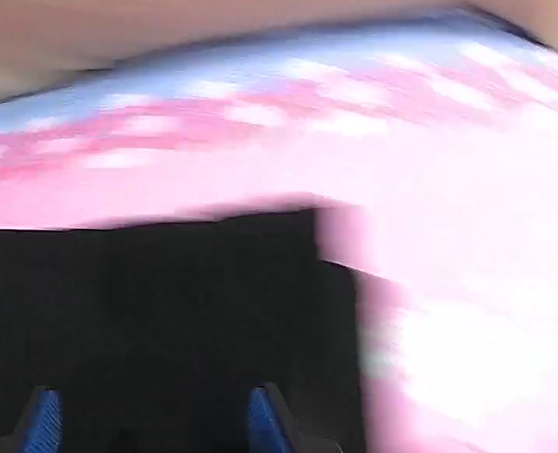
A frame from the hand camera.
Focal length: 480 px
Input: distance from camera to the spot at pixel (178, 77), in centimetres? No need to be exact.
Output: About 52 centimetres.
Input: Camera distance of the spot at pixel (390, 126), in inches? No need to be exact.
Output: About 15 inches.
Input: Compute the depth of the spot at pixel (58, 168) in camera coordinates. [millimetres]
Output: About 409 millimetres.
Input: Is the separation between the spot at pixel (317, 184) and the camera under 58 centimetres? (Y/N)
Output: Y.
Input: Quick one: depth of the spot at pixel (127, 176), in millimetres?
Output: About 380 millimetres.
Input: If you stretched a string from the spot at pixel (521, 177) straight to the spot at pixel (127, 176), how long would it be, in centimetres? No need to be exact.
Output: About 31 centimetres.
